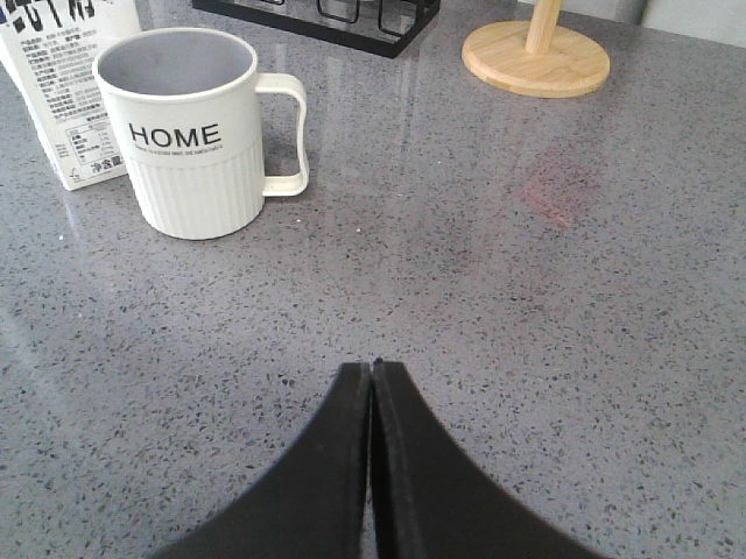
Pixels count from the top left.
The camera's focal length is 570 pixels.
**Question:** When the milk is spotted before the cup during a straight side-to-side glance across the photo, toward which side, right or left, is the glance moving?
A: left
B: right
**Answer:** B

**Question:** If this image were projected onto a thin screen and watched from in front of the screen, would the cup appear to the left or right of the milk?
A: right
B: left
**Answer:** A

